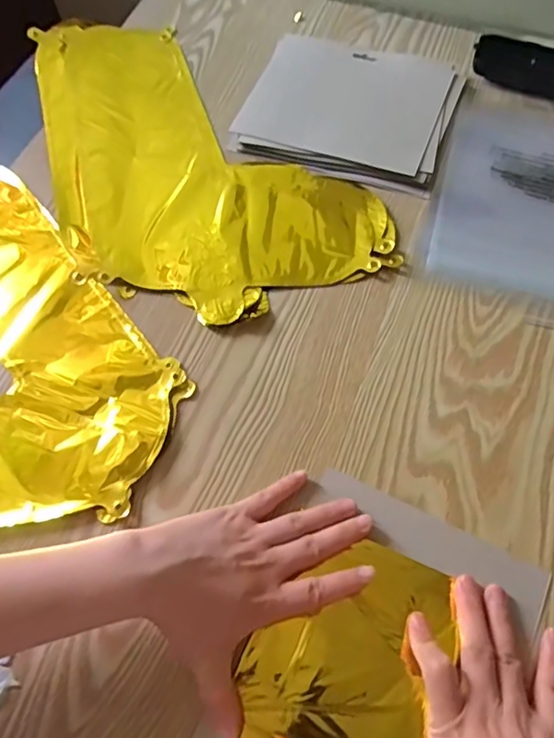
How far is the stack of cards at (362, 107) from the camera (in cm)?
57.3
